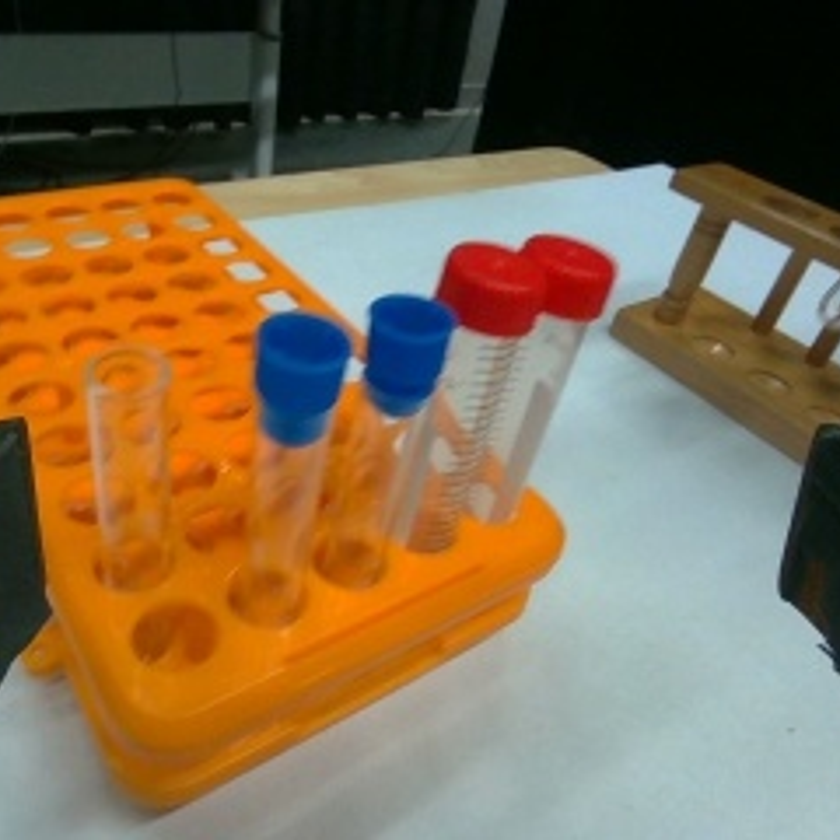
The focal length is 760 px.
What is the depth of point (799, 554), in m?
0.08
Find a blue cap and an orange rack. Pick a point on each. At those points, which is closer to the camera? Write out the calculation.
Blue cap: at (299, 341), depth ~ 12.7 cm
Orange rack: at (64, 271), depth ~ 27.2 cm
Depths: 12.7 < 27.2
Answer: blue cap
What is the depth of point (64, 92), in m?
1.57
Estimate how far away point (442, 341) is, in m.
0.14
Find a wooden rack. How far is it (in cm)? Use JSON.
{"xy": [764, 376], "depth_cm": 34.2}
